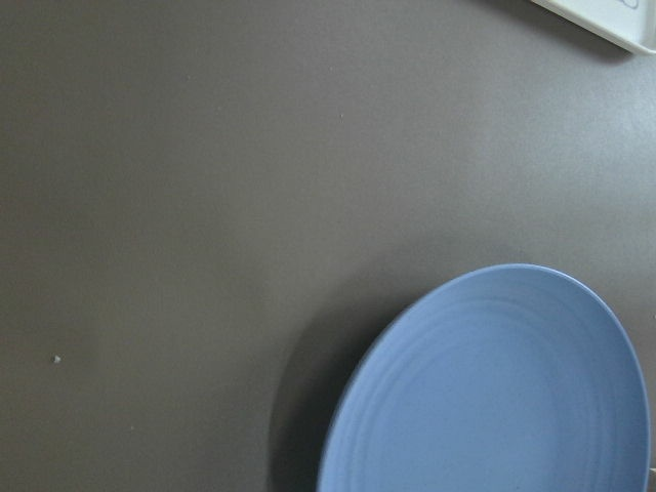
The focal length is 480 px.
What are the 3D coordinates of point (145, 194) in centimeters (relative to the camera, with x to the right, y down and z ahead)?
(-7.8, -2.3, 20.3)

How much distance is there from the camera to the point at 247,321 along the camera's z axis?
221 mm

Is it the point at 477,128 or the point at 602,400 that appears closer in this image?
the point at 477,128

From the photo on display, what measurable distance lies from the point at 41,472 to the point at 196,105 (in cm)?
16.4

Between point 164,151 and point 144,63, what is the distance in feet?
0.124

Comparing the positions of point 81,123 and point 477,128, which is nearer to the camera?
point 81,123

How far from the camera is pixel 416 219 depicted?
0.847 ft

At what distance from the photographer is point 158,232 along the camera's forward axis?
20.5cm

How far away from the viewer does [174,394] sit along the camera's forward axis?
0.209 m

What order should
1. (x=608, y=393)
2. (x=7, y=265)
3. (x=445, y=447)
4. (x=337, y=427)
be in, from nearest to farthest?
(x=7, y=265) < (x=337, y=427) < (x=445, y=447) < (x=608, y=393)

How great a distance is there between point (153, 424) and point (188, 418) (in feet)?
0.048

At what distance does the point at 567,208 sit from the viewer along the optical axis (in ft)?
0.996

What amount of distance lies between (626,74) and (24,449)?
404 millimetres

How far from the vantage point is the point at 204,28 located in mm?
212

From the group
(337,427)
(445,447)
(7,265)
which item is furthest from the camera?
(445,447)

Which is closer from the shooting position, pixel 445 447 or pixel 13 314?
pixel 13 314

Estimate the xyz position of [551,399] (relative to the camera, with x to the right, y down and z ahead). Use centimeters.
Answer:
(13.9, 9.4, 29.6)

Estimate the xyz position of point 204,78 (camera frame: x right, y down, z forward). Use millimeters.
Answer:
(-55, -76, 212)

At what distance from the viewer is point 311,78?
0.233 meters

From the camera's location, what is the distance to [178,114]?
0.208 meters

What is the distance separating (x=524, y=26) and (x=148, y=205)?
242 mm

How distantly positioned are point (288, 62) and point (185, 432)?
6.96 inches

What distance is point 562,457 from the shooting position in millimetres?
299
